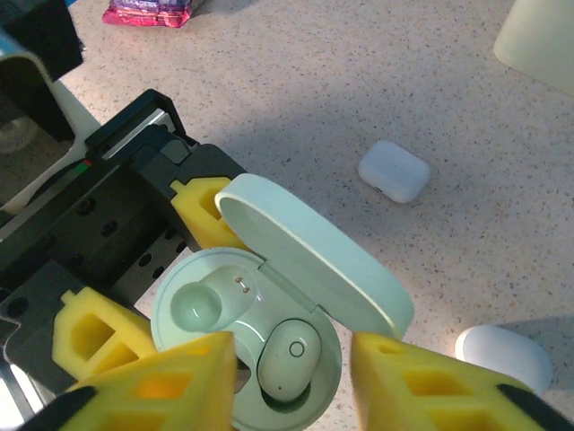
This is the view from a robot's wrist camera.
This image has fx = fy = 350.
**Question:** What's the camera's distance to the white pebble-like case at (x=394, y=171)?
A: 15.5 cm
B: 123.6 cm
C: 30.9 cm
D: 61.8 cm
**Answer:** C

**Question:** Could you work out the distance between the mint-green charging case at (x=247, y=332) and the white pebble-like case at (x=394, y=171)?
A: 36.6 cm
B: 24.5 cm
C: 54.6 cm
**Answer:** B

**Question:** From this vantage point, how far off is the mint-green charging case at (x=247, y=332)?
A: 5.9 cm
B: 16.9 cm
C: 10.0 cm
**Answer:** C

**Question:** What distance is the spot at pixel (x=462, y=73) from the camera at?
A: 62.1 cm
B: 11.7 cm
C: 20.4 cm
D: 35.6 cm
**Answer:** D

